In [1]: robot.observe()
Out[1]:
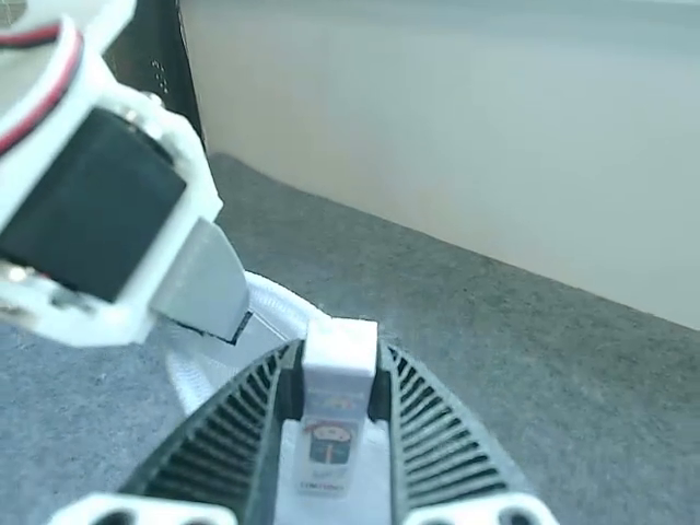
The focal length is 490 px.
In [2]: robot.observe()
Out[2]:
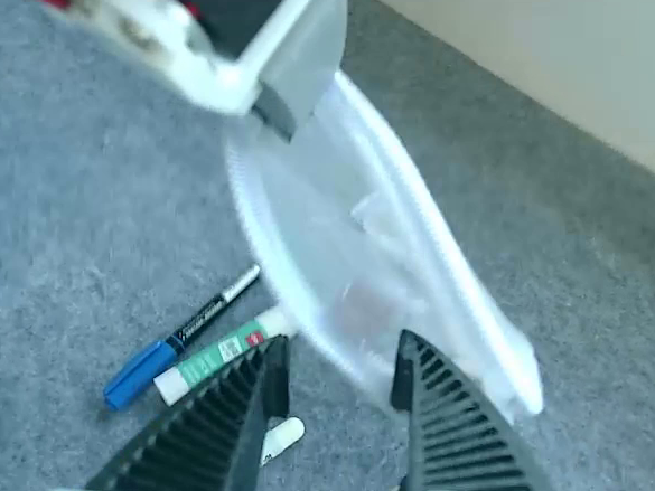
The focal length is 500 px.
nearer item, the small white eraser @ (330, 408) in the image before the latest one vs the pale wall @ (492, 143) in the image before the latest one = The small white eraser.
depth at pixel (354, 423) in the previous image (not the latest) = 4.7 inches.
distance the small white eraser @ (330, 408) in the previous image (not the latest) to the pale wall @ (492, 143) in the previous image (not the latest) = 14.8 inches.
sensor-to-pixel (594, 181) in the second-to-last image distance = 16.1 inches.
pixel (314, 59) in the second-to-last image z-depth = 20.3 inches.
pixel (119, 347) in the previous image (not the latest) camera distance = 16.3 inches.
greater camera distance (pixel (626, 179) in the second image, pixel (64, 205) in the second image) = Pixel (626, 179) in the second image.
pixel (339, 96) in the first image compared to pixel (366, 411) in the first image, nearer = Pixel (366, 411) in the first image.
